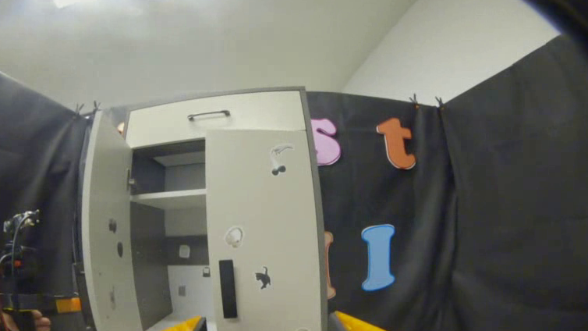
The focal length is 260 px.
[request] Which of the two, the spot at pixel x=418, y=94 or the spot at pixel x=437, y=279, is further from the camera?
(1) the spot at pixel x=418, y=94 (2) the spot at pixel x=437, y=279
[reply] 1
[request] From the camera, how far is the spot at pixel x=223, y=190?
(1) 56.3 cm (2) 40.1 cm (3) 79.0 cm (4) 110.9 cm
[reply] 1
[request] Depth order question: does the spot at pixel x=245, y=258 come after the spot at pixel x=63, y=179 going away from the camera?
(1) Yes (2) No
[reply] 2
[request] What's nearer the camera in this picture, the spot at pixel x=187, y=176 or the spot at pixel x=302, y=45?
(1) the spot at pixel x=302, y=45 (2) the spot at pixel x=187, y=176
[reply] 2
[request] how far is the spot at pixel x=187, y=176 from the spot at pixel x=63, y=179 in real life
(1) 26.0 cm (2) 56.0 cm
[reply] 2
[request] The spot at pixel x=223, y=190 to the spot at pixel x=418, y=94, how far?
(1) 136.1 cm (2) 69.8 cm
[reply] 1
